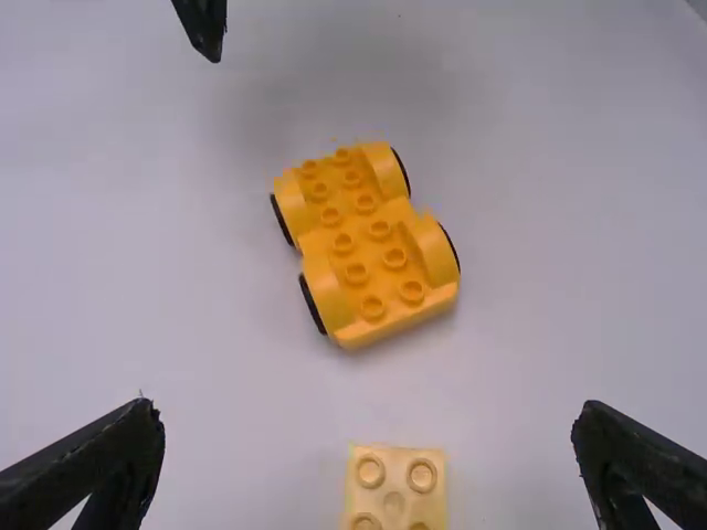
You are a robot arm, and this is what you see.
What's the spacing between the jaw tips and the block at (396, 486)? Round it.
Answer: about 2 inches
